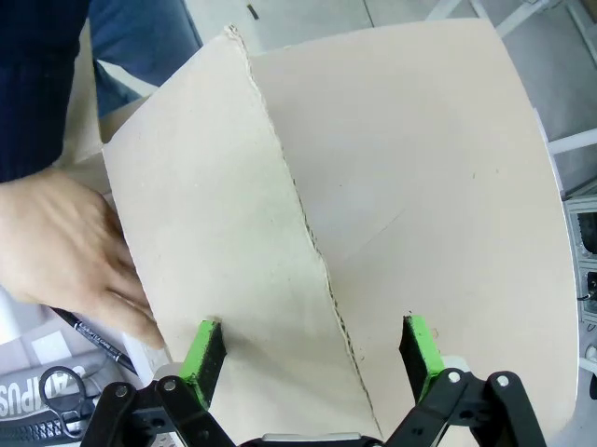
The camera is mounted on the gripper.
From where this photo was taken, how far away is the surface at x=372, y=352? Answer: about 30 centimetres
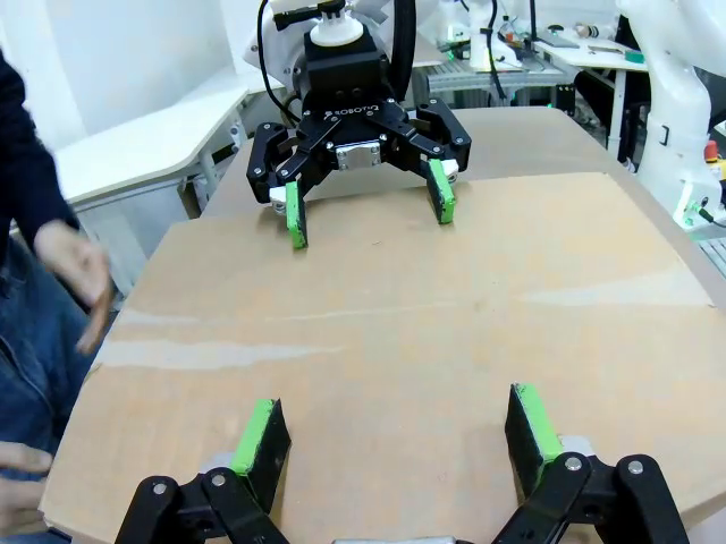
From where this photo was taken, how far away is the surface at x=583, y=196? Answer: about 24 centimetres
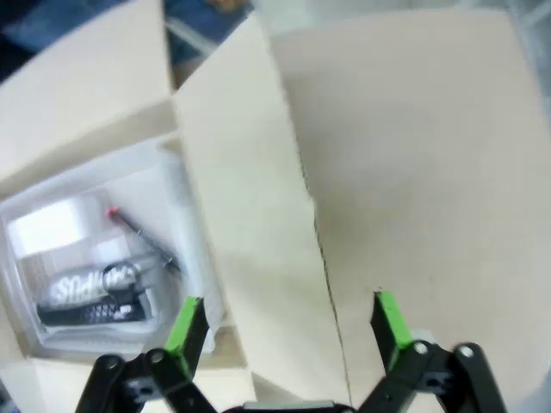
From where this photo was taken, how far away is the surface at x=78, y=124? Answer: about 26 centimetres
